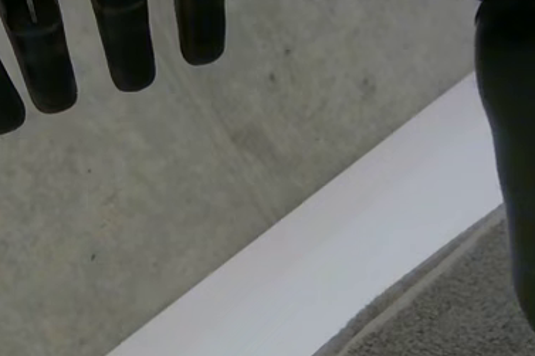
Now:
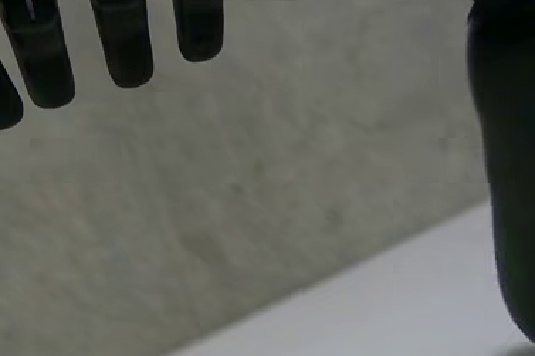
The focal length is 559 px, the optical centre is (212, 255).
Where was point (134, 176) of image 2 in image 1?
[173, 83]
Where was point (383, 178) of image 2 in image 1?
[407, 38]
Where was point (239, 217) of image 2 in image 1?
[279, 104]
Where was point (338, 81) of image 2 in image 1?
out of view
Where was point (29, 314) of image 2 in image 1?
[107, 233]
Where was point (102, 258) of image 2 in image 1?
[162, 168]
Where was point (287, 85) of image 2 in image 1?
out of view
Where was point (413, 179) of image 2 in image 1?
[435, 34]
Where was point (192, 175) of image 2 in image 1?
[227, 71]
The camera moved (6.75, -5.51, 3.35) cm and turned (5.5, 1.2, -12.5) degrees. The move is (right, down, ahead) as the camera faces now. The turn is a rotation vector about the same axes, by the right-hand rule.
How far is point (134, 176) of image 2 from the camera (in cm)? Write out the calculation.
Same point in image 1: (173, 83)
Lens distortion: small
Without the rotation = (173, 83) rotated by (-5.5, -1.2, 12.5) degrees = (194, 134)
Shift in x = 194 - 134 = 60 px
Pixels from centre = 194 - 212 = -18 px
Depth = (focal length * move right - pixels from centre * move ahead) / shift = (559 * 6.75 - (-18) * 3.35) / 60 = (3773.25 - (-60.3)) / 60 = 3833.55 / 60 = 63.9 cm
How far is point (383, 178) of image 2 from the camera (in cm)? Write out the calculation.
Same point in image 1: (407, 38)
Lens distortion: small
Without the rotation = (407, 38) rotated by (-5.5, -1.2, 12.5) degrees = (424, 142)
Shift in x = 424 - 383 = 41 px
Pixels from centre = 424 - 212 = 212 px
Depth = (focal length * move right - pixels from centre * move ahead) / shift = (559 * 6.75 - 212 * 3.35) / 41 = (3773.25 - 710.2) / 41 = 3063.05 / 41 = 74.7 cm
